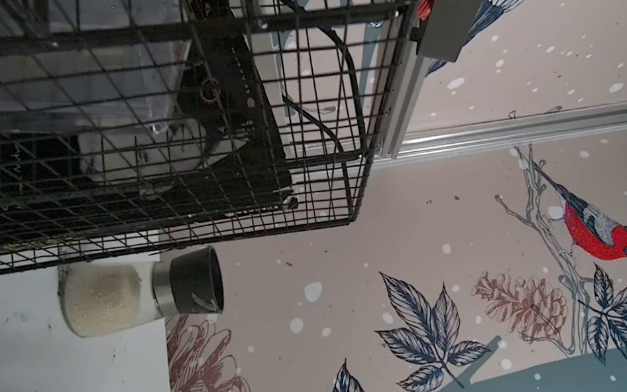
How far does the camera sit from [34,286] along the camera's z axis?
371 millimetres

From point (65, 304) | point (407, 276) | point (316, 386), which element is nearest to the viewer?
point (65, 304)

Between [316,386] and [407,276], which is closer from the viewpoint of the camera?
[316,386]

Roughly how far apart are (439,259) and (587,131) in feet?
1.34

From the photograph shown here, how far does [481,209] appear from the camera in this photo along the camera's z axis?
817 millimetres

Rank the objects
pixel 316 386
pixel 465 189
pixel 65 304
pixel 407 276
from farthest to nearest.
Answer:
pixel 465 189
pixel 407 276
pixel 316 386
pixel 65 304

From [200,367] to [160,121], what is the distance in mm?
645

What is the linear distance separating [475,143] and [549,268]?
0.853 feet

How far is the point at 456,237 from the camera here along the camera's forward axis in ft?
2.61

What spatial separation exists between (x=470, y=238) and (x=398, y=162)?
0.624ft

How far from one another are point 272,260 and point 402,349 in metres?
0.27

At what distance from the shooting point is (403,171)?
85.0cm

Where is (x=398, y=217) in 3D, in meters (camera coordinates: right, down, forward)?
(0.158, 0.040, 0.814)

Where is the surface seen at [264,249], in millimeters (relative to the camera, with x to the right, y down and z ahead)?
(-84, 92, 798)

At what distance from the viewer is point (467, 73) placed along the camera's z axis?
0.73 meters

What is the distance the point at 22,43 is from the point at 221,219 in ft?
0.54

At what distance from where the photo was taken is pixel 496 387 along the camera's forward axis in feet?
2.28

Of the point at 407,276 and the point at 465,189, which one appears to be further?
the point at 465,189

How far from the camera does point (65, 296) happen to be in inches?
16.04

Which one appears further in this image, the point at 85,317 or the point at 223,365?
the point at 223,365

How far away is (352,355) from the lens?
0.72 meters

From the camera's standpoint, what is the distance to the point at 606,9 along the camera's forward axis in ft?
2.16

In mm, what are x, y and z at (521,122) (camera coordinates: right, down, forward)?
(409, -130, 864)
